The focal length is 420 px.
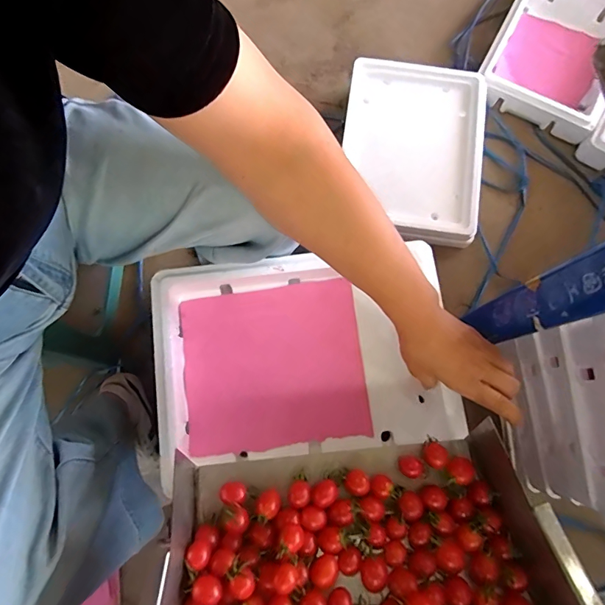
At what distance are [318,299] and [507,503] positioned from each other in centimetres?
30.2

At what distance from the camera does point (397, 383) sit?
524 mm

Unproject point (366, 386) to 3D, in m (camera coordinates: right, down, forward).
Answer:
(0.081, 0.106, 0.530)

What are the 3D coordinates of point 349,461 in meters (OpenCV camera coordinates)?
(0.049, 0.168, 0.441)

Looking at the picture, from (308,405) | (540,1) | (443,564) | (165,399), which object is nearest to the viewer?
(443,564)

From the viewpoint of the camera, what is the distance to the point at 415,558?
390 mm

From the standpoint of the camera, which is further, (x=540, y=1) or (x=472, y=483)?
(x=540, y=1)

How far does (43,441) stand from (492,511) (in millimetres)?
477

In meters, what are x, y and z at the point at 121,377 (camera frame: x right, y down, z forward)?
(-0.320, 0.132, 0.738)

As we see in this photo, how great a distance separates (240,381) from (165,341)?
113mm

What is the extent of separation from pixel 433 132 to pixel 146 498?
32.64 inches

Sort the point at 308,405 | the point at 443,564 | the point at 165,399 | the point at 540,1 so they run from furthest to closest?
the point at 540,1 → the point at 308,405 → the point at 165,399 → the point at 443,564

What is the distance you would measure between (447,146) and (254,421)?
0.649 meters

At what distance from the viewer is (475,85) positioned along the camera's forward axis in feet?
2.692

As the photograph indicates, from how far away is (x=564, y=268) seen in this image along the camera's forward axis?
399 millimetres

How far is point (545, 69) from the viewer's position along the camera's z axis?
3.154ft

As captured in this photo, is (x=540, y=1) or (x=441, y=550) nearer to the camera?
(x=441, y=550)

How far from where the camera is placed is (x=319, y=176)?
12.16 inches

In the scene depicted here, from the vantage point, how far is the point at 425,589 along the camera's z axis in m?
0.369

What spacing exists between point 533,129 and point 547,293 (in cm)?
64.7

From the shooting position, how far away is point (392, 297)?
1.275ft

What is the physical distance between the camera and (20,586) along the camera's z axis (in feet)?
1.171
